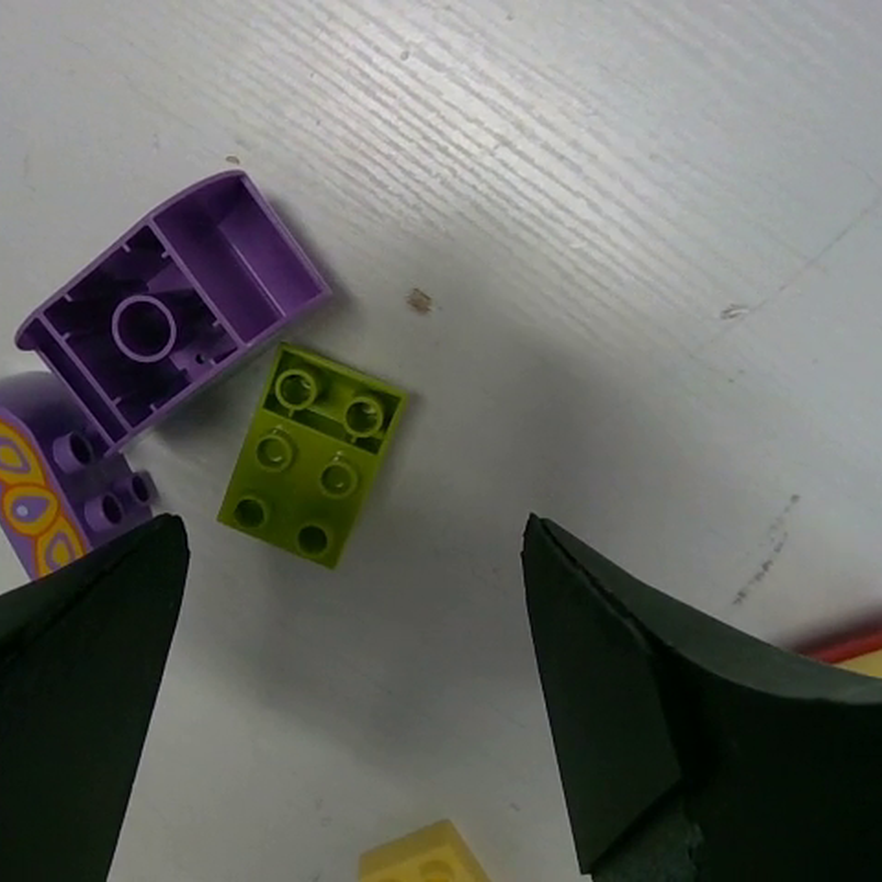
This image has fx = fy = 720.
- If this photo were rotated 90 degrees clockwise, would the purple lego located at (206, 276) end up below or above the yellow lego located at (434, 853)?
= above
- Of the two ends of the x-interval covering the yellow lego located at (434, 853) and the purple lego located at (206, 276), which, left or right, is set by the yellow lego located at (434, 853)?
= right
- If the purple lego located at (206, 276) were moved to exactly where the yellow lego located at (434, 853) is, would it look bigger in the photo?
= no
